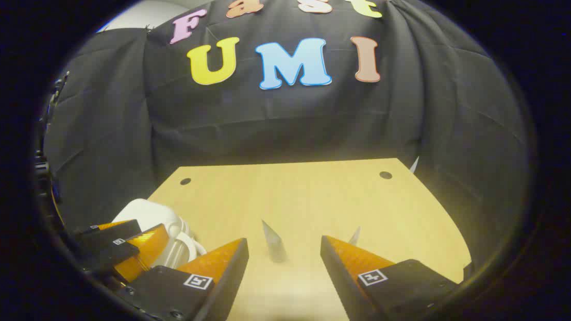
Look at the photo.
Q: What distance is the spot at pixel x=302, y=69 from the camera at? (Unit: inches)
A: 27.2 in
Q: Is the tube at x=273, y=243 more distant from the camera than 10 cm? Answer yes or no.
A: Yes
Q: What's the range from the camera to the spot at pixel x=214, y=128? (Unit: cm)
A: 82.5 cm
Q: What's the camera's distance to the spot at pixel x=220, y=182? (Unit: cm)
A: 59.3 cm
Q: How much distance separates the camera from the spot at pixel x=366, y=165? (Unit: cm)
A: 62.2 cm
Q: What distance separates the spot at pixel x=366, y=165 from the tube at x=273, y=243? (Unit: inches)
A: 20.6 in
